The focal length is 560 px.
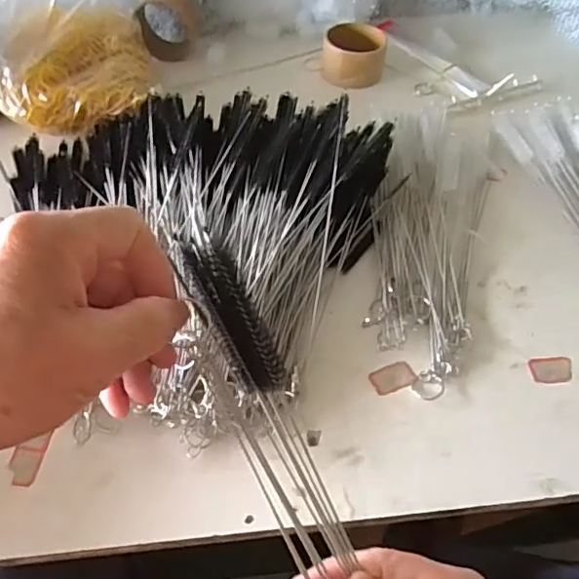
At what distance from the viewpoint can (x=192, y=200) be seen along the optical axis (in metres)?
0.51

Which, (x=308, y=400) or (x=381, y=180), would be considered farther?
(x=381, y=180)

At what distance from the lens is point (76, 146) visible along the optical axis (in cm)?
62.0

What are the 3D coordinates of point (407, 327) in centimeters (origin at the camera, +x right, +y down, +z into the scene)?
(10.1, 3.2, 47.8)

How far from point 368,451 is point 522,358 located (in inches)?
6.17

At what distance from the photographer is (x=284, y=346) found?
17.91 inches

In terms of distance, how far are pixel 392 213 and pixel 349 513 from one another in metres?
0.28

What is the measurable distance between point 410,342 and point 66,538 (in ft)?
0.97

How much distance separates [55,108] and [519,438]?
54.4 cm

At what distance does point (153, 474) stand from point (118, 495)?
0.03 metres

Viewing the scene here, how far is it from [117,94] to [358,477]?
1.487 feet

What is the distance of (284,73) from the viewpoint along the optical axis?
0.74 metres

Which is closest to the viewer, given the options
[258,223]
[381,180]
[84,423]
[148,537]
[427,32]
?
[148,537]

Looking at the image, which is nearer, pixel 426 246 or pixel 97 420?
pixel 97 420

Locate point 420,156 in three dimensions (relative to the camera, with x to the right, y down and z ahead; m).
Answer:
(0.139, -0.141, 0.597)

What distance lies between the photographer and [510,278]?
1.702 ft

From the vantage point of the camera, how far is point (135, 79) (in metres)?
0.61

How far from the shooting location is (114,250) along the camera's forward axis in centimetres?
24.1

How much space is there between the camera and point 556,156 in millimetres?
584

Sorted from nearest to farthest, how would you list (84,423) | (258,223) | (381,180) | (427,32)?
(84,423) < (258,223) < (381,180) < (427,32)

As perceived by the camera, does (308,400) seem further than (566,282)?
No

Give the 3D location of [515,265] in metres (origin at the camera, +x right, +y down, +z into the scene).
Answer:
(0.212, -0.022, 0.528)

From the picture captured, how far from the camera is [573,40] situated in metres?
0.78
